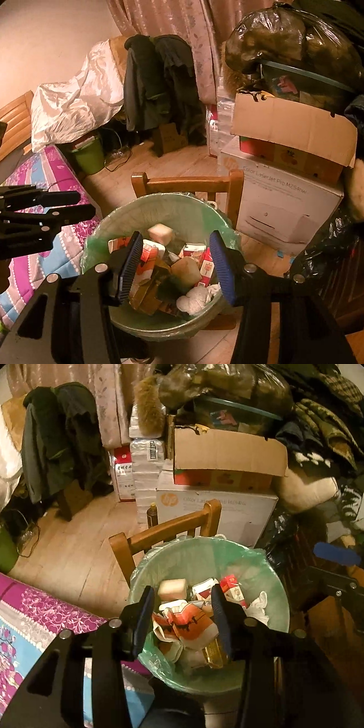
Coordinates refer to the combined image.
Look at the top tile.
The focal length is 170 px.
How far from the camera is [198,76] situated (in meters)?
0.994

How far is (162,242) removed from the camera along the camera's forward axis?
0.350 meters

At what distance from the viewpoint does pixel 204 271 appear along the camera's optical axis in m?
0.279

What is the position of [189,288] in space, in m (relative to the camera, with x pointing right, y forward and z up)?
(0.015, 0.255, -0.183)

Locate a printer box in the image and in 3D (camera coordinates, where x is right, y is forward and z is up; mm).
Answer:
(285,201), at (385, 557, -67)

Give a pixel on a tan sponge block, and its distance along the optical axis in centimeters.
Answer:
(159, 233), 35.1 centimeters

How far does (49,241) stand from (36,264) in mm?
280

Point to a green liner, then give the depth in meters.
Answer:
(109,223), 0.299 meters

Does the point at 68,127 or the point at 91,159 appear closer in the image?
the point at 68,127

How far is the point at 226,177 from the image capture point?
377 mm

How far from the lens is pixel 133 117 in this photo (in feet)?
3.686

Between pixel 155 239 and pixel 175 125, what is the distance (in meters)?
1.247

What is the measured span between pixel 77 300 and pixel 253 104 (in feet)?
1.757

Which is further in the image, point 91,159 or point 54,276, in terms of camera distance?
point 91,159

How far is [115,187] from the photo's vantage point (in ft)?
4.107

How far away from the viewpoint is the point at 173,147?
5.097 ft

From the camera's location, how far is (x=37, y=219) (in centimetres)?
10.5

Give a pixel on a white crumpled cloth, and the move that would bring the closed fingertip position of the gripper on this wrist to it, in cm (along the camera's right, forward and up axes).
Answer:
(194, 299), offset (2.5, 9.8, -14.1)

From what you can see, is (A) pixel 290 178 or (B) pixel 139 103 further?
(B) pixel 139 103

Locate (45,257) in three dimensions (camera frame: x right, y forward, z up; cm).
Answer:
(-29.2, 25.4, -15.8)

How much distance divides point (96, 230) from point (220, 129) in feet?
2.752
